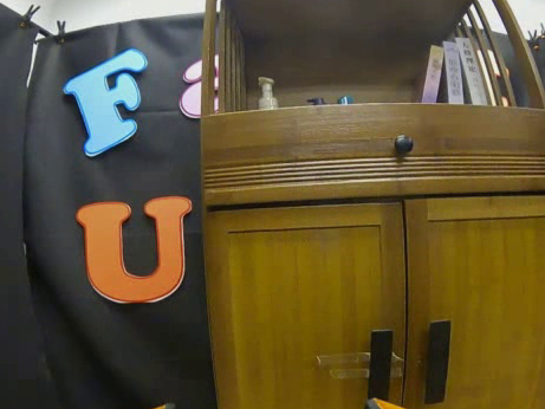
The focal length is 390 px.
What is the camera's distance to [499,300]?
1.571ft

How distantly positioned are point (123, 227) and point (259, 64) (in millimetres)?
652

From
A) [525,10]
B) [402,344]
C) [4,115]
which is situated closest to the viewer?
[402,344]

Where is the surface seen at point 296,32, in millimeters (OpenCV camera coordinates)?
(56, -483, 843)

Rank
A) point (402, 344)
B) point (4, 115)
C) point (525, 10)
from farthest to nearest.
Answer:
point (525, 10)
point (4, 115)
point (402, 344)

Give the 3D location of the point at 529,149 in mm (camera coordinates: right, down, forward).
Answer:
(389, -107, 477)

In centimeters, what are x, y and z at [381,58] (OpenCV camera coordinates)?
(29.0, -45.7, 93.1)

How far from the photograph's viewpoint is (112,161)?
3.544 ft

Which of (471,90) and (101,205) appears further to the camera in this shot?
(101,205)

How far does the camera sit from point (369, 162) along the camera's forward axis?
52.2cm

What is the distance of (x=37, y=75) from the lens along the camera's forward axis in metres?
1.080

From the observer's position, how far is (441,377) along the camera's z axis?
1.543 ft

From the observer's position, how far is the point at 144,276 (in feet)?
3.401

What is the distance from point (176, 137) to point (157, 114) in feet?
0.368

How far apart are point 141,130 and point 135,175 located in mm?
160

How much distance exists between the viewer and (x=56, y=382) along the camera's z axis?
96.5 centimetres

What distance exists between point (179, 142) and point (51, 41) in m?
0.725

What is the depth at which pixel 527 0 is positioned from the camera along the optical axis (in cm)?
126.9

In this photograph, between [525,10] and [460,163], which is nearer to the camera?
[460,163]

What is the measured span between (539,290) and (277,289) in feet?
1.340

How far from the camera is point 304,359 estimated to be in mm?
510

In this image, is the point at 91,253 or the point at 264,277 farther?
the point at 91,253

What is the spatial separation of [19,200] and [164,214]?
47.1 cm
